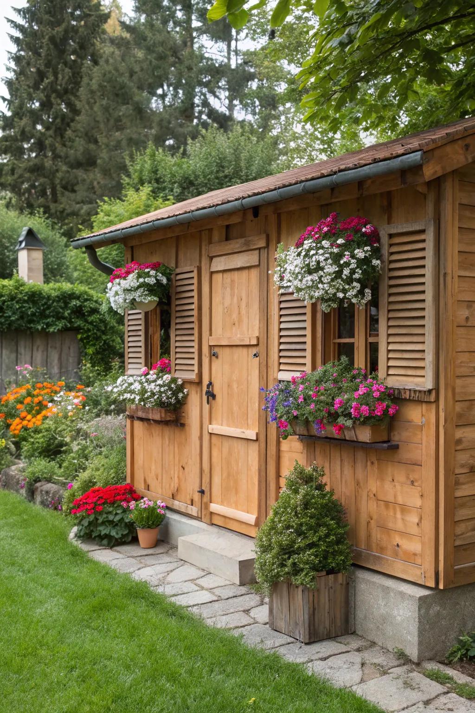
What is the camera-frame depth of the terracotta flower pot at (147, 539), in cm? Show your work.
Edges: (137, 534), (158, 534)
True span across the line of sight ≈ 20.4 cm
Span in pixels = 158 − 137 = 21 px
Focal length ≈ 680 px
Depth = focal length × true span ÷ span in pixels = 680 × 20.4 ÷ 21 = 660.6 cm
